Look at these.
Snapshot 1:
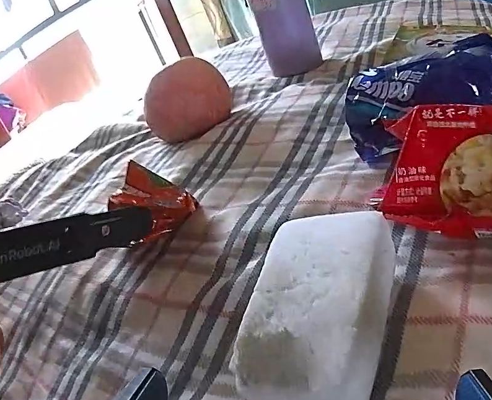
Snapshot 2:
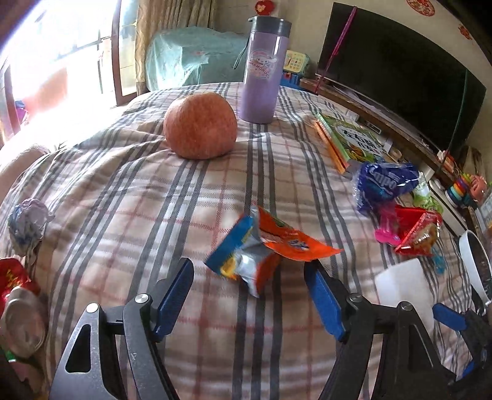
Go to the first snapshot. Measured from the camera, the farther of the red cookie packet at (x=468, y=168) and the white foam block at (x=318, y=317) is the red cookie packet.
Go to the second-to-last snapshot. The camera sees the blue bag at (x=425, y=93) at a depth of twenty centimetres.
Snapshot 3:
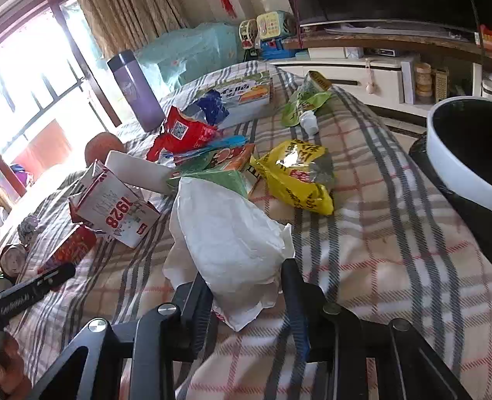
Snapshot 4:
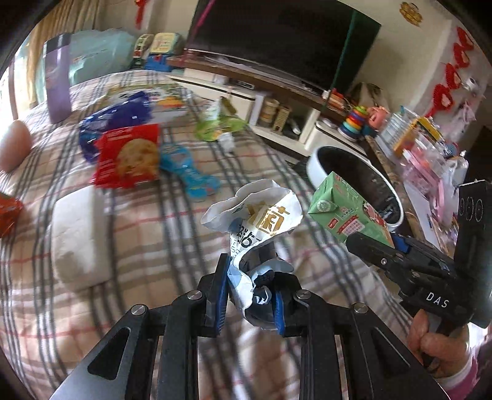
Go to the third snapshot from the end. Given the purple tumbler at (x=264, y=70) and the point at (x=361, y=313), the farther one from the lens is the purple tumbler at (x=264, y=70).
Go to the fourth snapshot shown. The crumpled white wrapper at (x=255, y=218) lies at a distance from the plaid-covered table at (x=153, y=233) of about ten centimetres.
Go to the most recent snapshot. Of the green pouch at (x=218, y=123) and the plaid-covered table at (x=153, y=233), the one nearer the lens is the plaid-covered table.
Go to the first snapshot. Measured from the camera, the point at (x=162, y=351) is eighteen centimetres away.
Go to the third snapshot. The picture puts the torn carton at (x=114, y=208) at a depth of nineteen centimetres.
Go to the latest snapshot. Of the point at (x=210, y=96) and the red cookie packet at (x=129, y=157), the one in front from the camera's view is the red cookie packet at (x=129, y=157).
